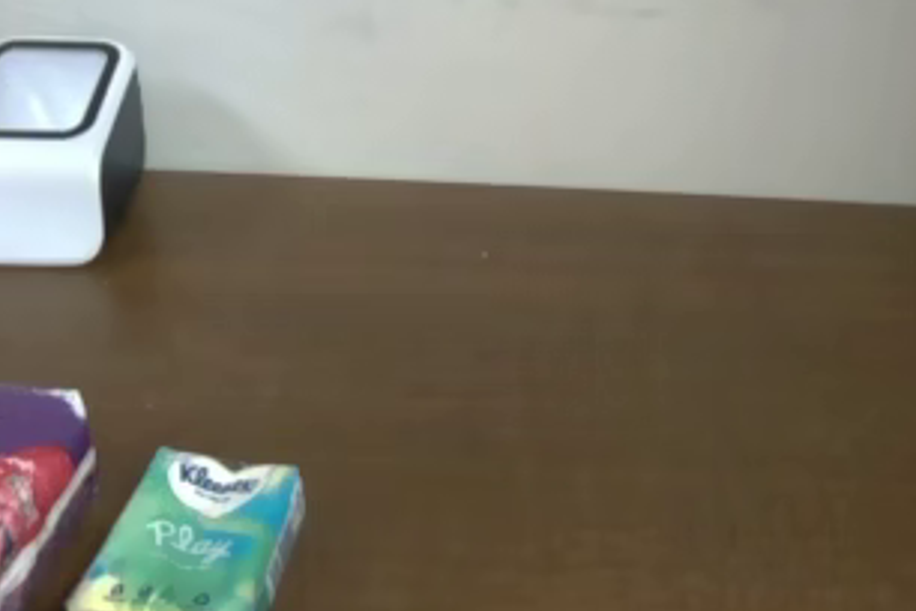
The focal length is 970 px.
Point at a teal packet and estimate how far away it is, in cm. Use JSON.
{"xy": [169, 606], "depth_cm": 28.1}
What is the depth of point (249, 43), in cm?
59.6
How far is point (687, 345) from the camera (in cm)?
47.2
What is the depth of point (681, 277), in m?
0.535
